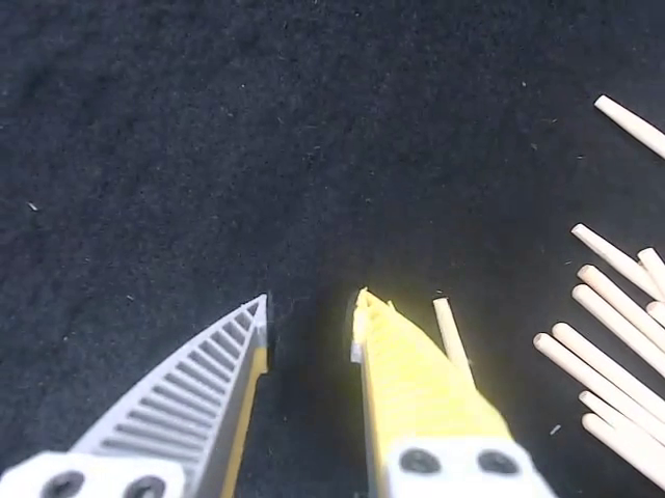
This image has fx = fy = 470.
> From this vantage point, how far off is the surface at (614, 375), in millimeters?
155 mm
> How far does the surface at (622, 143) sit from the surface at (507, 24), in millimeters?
58 mm
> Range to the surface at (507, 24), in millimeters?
166 mm
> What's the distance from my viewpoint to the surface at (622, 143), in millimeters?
165 mm
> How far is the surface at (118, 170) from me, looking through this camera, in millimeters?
149 mm
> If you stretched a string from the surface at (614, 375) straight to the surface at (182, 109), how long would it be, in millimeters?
165 mm
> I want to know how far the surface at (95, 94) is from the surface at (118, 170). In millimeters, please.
26 mm
